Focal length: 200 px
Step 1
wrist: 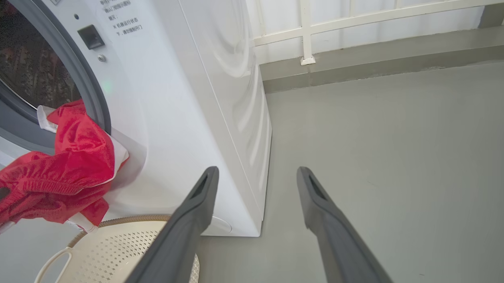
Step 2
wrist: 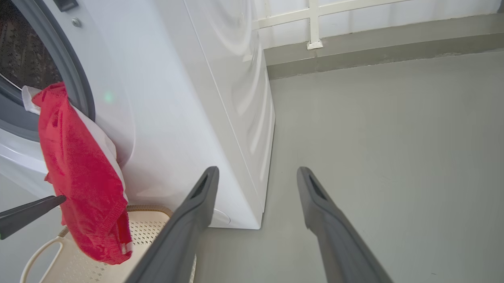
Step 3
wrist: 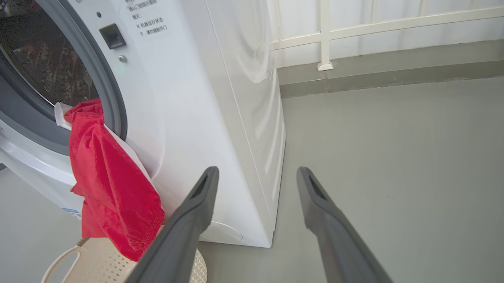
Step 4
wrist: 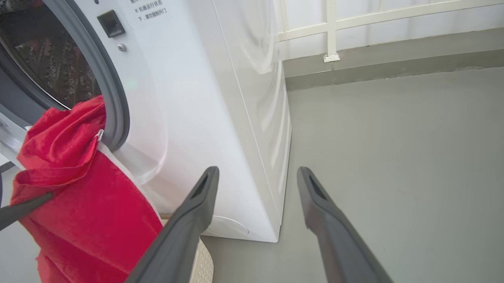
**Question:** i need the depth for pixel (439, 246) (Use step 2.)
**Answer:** 345mm or so.

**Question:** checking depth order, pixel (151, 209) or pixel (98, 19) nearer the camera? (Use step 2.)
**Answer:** Pixel (98, 19) sits closer.

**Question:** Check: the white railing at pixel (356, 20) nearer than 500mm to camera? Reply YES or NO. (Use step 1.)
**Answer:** NO

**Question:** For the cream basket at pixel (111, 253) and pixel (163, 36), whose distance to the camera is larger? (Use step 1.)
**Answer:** The more distant is the cream basket at pixel (111, 253).

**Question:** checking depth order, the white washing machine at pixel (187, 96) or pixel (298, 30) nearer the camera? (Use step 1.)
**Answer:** The white washing machine at pixel (187, 96).

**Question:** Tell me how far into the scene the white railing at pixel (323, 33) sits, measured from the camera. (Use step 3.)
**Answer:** Its depth is about 994mm.

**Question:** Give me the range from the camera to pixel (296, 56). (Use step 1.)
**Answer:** Somewhere near 1196mm.

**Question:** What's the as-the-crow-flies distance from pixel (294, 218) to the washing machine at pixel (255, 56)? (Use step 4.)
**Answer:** About 377mm, straight-line.

